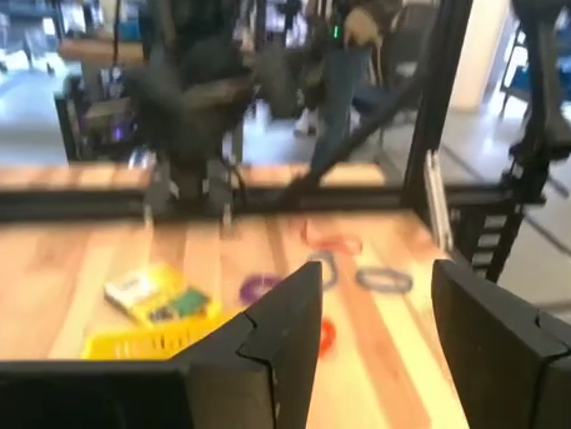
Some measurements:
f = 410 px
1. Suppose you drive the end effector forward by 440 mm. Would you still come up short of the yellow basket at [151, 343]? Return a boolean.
False
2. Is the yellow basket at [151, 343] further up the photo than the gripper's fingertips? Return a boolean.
False.
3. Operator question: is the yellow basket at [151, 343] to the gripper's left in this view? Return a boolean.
True
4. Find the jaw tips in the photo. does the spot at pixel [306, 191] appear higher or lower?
The spot at pixel [306, 191] is higher in the photo.
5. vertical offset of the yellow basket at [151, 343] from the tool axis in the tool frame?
About 172 mm down.
